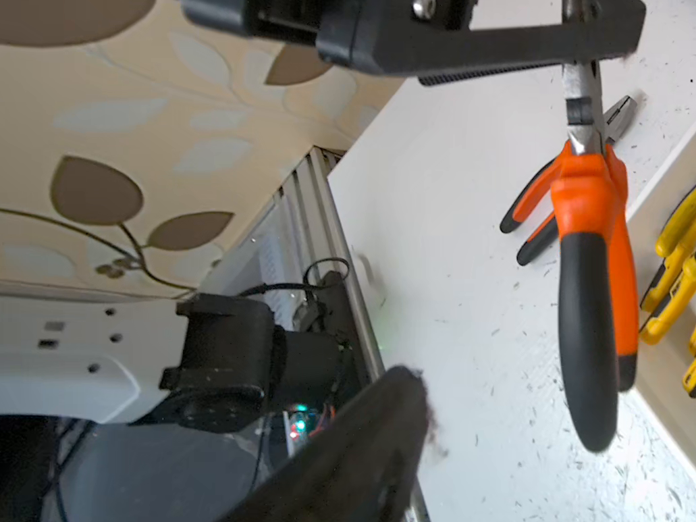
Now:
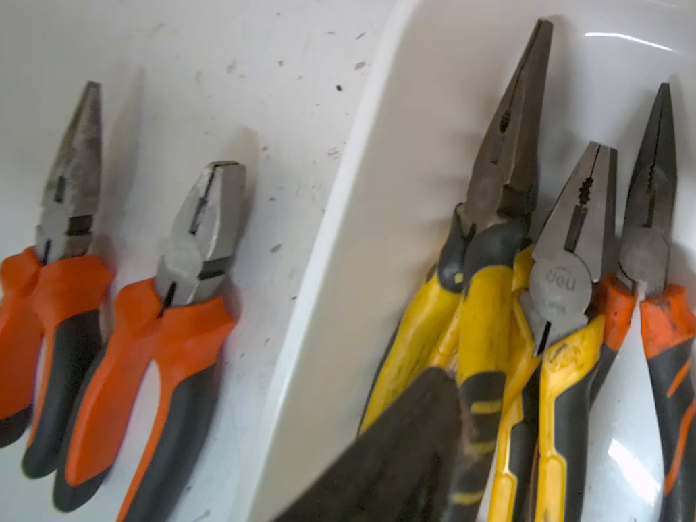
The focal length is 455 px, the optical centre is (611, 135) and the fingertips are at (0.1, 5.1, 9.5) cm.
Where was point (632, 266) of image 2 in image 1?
out of view
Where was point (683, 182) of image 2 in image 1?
out of view
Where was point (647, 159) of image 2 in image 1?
out of view
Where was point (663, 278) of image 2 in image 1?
out of view
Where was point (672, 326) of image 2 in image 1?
out of view
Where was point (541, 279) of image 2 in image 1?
out of view
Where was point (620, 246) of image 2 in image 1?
out of view
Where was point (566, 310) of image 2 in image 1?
out of view
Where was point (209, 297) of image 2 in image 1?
[600, 152]
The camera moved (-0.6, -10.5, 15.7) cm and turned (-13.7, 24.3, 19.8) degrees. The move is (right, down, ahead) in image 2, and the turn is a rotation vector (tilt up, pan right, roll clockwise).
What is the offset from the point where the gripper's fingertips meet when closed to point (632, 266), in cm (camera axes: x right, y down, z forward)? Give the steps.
In image 1: out of view, so can't triangulate
Estimated depth ≈ 15.3 cm
Right of the camera ≈ 0.7 cm
Down from the camera ≈ 4.1 cm
From the fingertips = (right, down, depth) − fingertips = (0.7, 4.1, 15.3) − (0.1, 5.1, 9.5) = (0.6, -1.0, 5.8) cm
Between the fingers? no
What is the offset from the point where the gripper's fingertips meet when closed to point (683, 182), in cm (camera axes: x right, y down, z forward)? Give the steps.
In image 1: out of view, so can't triangulate
Estimated depth ≈ 16.8 cm
Right of the camera = (x − centre x) × depth / focal length = (683 − 611) × 16.8 / 455 = 2.7 cm
Down from the camera = (y − centre y) × depth / focal length = (182 − 135) × 16.8 / 455 = 1.7 cm
From the fingertips = (right, down, depth) − fingertips = (2.7, 1.7, 16.8) − (0.1, 5.1, 9.5) = (2.6, -3.4, 7.3) cm
Between the fingers? no
